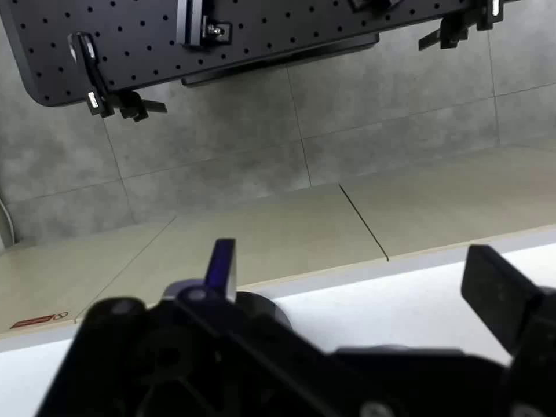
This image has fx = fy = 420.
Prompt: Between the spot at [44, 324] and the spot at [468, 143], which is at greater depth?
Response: spot at [468, 143]

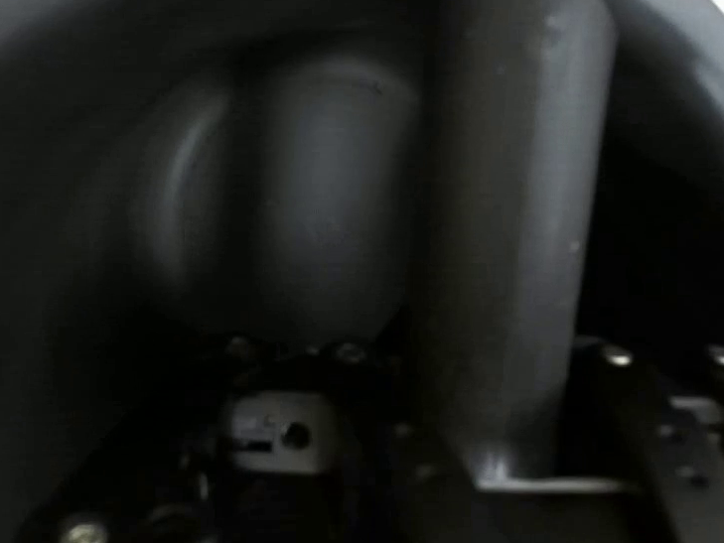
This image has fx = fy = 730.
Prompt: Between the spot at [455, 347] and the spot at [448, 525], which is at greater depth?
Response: spot at [455, 347]

